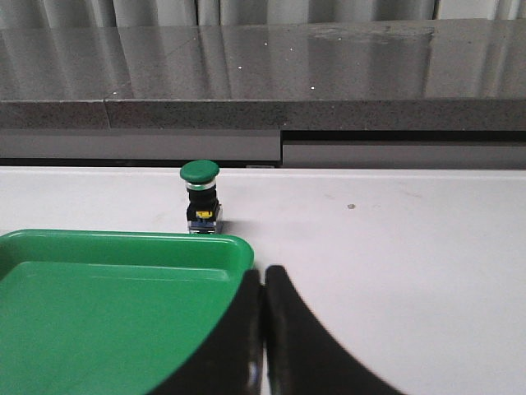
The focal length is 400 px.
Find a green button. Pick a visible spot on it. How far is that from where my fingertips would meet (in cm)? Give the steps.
Where the fingertips would meet: at (270, 299), depth ~ 11.7 cm
Green button: at (198, 172), depth ~ 38.7 cm
Ahead = object depth - fingertip depth = 38.7 - 11.7 = 27.0 cm
Right of the fingertips ~ -6.2 cm
Down from the fingertips ~ -4.7 cm
Straight-line distance = sqrt(ahead**2 + right**2 + down**2) = sqrt(27.0**2 + (-6.2)**2 + (-4.7)**2) = 28.1 cm
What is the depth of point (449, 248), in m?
0.396
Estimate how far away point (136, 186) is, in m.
0.527
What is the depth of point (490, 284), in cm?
35.3
